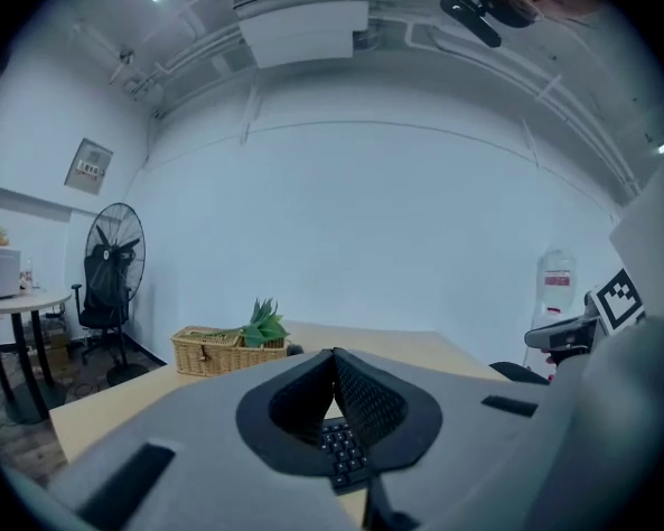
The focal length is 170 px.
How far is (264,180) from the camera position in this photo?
102.0 cm

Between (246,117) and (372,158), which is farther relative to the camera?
(246,117)

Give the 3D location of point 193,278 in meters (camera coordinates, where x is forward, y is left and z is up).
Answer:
(1.035, 1.030, -0.097)

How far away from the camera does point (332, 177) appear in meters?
0.97

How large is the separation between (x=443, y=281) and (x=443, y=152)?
0.87 meters

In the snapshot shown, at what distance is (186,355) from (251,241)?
802mm

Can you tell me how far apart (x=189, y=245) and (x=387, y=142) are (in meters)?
1.62

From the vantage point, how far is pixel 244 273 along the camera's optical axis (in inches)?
38.78

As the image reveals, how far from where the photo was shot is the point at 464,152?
0.91 m

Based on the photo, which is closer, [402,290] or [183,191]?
[402,290]

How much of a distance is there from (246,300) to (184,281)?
623 mm

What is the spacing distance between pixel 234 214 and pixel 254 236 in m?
0.25

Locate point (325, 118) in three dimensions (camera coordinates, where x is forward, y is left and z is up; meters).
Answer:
(1.019, 0.039, 1.095)

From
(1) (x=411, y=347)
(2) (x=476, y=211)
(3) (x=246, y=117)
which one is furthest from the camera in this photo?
(3) (x=246, y=117)

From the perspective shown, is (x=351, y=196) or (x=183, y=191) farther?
(x=183, y=191)

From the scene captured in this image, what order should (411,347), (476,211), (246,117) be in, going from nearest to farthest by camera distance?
(411,347)
(476,211)
(246,117)

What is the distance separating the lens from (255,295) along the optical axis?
38.00 inches

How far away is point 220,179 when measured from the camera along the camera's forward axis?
1.07m

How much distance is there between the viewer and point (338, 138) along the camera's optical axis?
3.254 ft

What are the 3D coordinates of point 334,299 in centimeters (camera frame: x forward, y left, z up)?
(91.0, -1.3, -18.7)

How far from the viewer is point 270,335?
1.380 feet

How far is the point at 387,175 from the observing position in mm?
940

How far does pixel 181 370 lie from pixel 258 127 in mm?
1614
